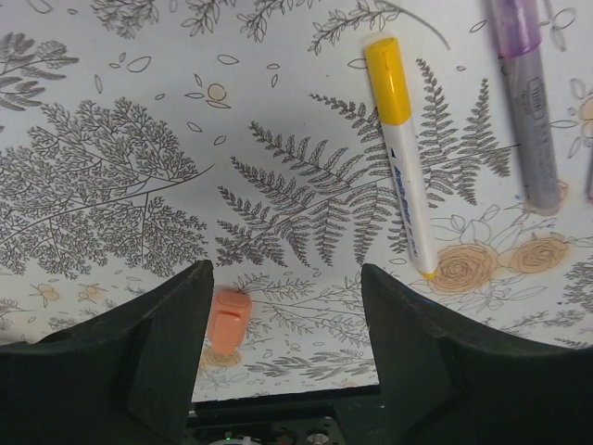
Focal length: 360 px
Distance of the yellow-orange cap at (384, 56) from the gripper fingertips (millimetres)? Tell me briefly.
From the fingertips, the distance to the yellow-orange cap at (384, 56) comes to 89 mm.
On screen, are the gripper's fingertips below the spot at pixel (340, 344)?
No.
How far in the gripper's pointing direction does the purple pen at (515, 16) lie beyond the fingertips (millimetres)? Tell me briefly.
The approach-axis offset between the TCP and the purple pen at (515, 16) is 52 mm.
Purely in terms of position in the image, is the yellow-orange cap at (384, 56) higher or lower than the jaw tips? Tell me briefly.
The yellow-orange cap at (384, 56) is higher in the image.
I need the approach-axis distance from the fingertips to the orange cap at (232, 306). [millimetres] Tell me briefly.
The approach-axis offset between the TCP and the orange cap at (232, 306) is 18 mm.
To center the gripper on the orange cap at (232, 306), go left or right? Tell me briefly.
Horizontally, the orange cap at (232, 306) is offset from the gripper to the left.
